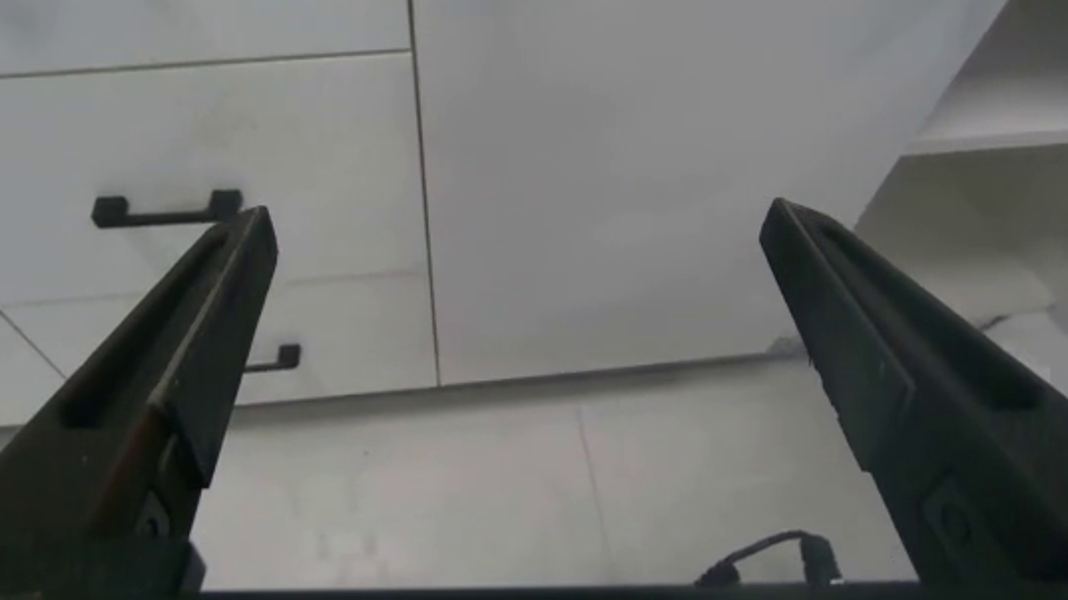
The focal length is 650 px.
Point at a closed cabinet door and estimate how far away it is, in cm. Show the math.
Pixel: (638, 108)
Opposite edges: (426, 136), (937, 103)
Size in the image = √((937 - 426)² + (136 - 103)²) = 512 px
Actual size ≈ 39.8 cm
Distance = focal length · actual size / size in the image = 650 · 39.8 / 512 = 50.5 cm
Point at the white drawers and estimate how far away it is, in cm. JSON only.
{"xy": [138, 126], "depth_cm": 43.7}
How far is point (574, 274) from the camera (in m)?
0.62
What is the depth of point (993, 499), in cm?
7.2
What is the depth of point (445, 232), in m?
0.55
